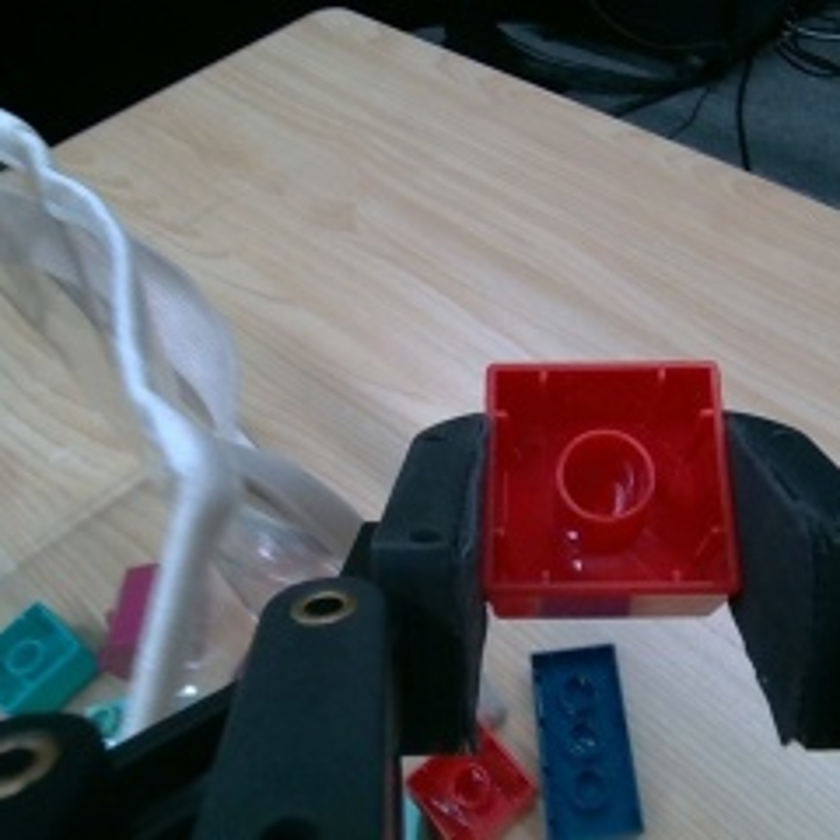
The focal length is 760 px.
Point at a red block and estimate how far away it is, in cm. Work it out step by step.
Pixel: (607, 456)
Edges: (610, 365), (610, 614)
Apparent span = 614 - 365 = 249 px
Physical span ≈ 3.3 cm
Distance from the camera = focal length * physical span / apparent span = 760 * 3.3 / 249 = 10.1 cm
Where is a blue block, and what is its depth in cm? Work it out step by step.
Pixel: (593, 806)
Edges: (541, 749), (628, 738)
Apparent span = sqrt((628 - 541)^2 + (749 - 738)^2) = 88 px
Physical span ≈ 3.0 cm
Distance from the camera = focal length * physical span / apparent span = 760 * 3.0 / 88 = 25.9 cm
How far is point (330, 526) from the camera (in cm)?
14.7
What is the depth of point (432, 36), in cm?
163.1
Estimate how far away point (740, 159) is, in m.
1.513
